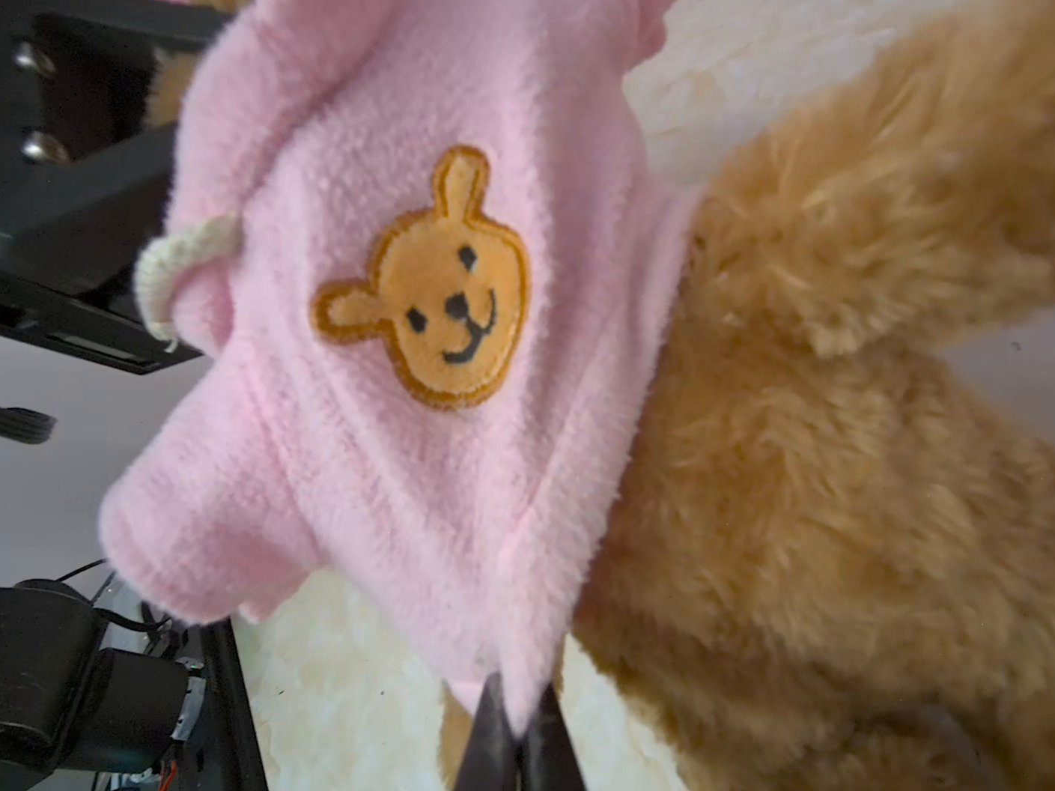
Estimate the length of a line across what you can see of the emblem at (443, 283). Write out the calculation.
True size ~ 2.7 cm
Endpoints: (385, 230), (515, 350)
Size in the image = sqrt((515 - 385)**2 + (350 - 230)**2) = 177 px
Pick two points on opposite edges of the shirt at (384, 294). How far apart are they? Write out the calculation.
True size ~ 8.3 cm
Endpoints: (165, 232), (653, 370)
Size in the image = sqrt((653 - 165)**2 + (370 - 232)**2) = 507 px
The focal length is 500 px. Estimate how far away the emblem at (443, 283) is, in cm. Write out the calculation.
Distance from the camera = focal length * true size / size in the image = 500 * 2.7 / 177 = 7.6 cm
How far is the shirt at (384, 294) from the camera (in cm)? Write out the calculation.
Distance from the camera = focal length * true size / size in the image = 500 * 8.3 / 507 = 8.2 cm
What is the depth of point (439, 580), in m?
0.086
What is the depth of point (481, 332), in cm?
8.2
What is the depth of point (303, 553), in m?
0.095
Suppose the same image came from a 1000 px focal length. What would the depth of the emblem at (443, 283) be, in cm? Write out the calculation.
Distance from the camera = focal length * true size / size in the image = 1000 * 2.7 / 177 = 15.3 cm
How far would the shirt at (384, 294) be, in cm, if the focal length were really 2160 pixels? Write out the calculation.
Distance from the camera = focal length * true size / size in the image = 2160 * 8.3 / 507 = 35.4 cm
